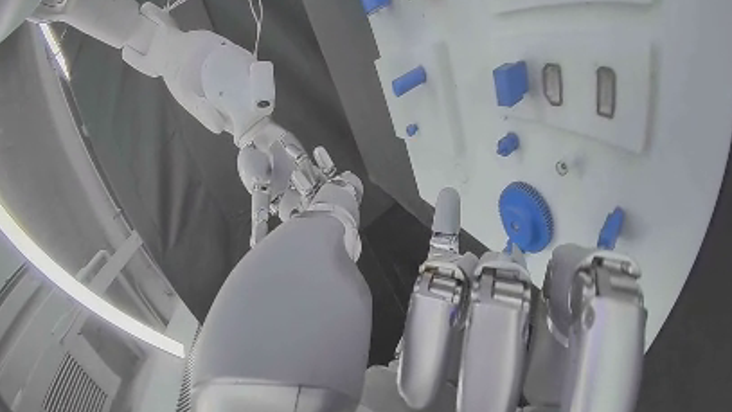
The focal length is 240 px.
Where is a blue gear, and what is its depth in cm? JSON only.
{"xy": [526, 218], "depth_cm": 20.4}
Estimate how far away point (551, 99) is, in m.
0.134
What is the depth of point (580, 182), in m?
0.150
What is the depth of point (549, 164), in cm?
17.3
